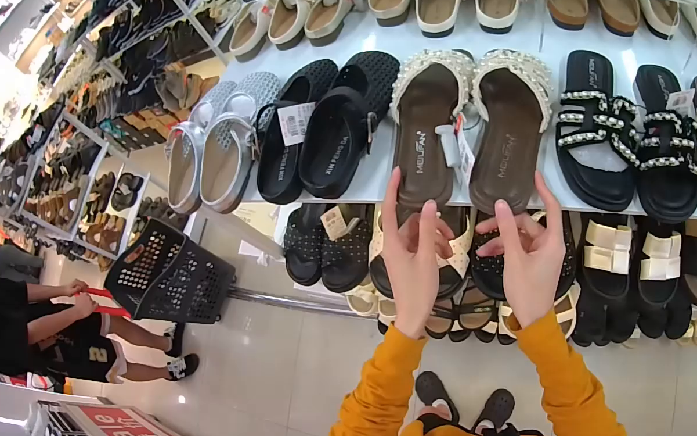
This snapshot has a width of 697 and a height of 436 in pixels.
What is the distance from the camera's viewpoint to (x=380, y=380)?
1.196 feet

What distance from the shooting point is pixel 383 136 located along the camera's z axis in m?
0.430

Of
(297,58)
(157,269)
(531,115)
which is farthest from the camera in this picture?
(157,269)

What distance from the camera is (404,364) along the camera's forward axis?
375mm

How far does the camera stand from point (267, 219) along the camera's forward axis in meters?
1.037

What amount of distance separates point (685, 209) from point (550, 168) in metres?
0.168

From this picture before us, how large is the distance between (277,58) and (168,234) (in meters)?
1.477

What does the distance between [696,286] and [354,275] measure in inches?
27.22

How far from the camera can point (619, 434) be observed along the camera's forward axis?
26.4 cm

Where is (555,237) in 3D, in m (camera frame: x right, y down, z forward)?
(0.199, 0.017, 0.305)

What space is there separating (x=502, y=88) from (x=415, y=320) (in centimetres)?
29.7

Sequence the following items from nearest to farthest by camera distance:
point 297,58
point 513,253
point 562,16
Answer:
point 513,253, point 562,16, point 297,58

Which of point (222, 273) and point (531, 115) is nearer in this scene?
point (531, 115)

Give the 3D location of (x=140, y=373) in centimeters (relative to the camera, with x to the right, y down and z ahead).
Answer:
(-113.2, 76.4, 151.7)

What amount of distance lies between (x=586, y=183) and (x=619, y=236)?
0.920ft

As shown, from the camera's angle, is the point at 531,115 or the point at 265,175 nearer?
the point at 531,115

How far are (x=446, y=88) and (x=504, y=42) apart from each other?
0.138 metres

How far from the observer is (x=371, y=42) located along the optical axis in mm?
531

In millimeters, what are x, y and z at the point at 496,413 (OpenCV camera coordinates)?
(553, 771, 1166)

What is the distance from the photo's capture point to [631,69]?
35.3 centimetres

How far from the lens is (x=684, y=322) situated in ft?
2.025

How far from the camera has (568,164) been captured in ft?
1.055

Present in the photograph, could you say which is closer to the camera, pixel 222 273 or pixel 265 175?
pixel 265 175
